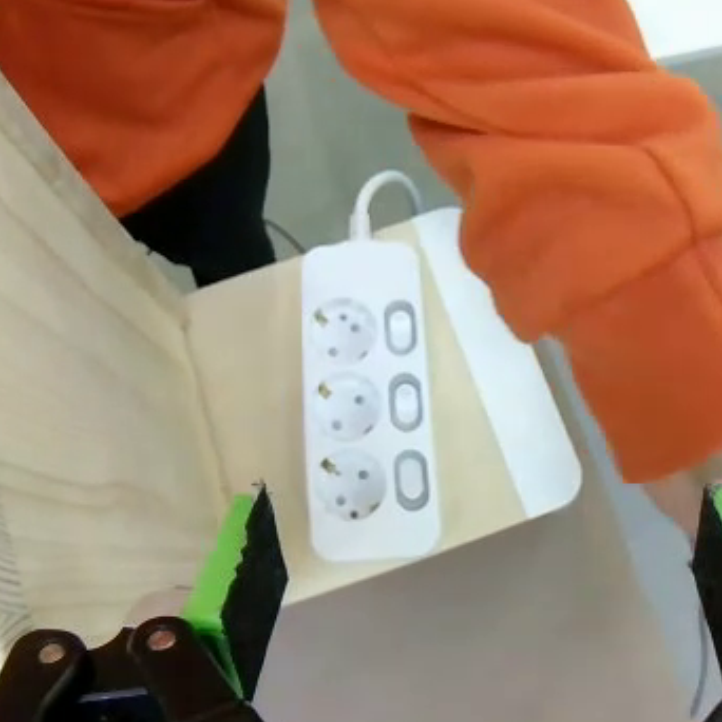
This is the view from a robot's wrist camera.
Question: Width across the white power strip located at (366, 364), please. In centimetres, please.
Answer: Just about 7 centimetres.

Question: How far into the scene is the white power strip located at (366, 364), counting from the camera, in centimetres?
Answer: It's roughly 41 centimetres from the lens.

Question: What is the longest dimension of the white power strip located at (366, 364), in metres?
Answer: Best guess, 0.17 metres.

